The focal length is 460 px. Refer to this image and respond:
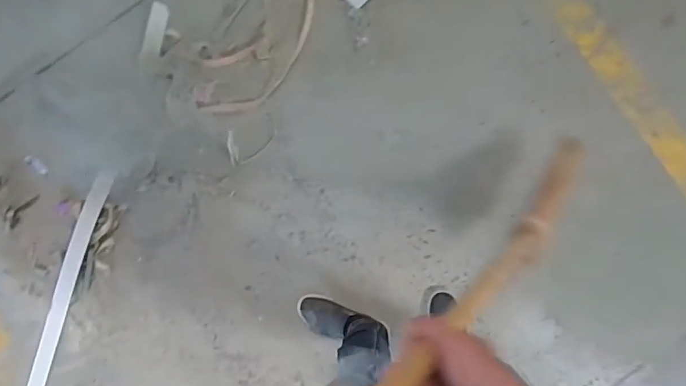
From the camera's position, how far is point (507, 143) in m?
1.27

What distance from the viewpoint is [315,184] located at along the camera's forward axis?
1.28m

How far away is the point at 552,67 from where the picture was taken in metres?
1.27

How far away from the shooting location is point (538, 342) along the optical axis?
1250 mm

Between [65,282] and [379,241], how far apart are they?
2.884 feet

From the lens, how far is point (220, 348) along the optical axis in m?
1.26

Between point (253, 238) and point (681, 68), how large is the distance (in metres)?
1.25

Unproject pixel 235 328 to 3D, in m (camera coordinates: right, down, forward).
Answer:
(-0.304, 0.379, 1.261)

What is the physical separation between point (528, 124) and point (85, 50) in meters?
1.21

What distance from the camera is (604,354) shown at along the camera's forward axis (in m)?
1.25

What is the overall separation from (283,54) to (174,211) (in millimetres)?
531

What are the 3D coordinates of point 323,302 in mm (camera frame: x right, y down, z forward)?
(-53, 297, 1230)

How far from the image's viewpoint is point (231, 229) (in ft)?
4.10

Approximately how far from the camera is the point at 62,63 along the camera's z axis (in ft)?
3.85

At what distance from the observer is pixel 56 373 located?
123.3 cm

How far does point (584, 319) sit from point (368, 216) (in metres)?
0.64

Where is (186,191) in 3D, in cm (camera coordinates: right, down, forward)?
(-43.4, -0.5, 124.3)

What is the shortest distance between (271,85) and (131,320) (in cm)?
76.2
